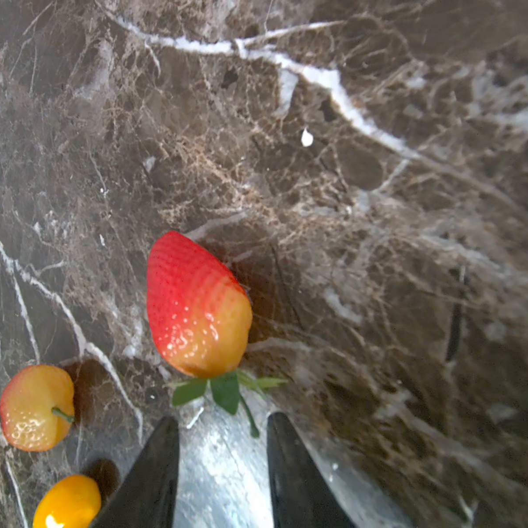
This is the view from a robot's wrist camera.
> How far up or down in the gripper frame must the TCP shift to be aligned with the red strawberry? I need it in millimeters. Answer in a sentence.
The up/down offset of the red strawberry from the tool axis, in the gripper's frame, is 30 millimeters up.
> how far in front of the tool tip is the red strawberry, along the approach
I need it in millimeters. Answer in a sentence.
The forward distance from the fingertips along the approach axis to the red strawberry is 23 millimeters.
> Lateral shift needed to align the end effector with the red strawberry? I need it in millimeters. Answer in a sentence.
To be in line with the red strawberry, the fingertips should slide 7 millimeters to the left.
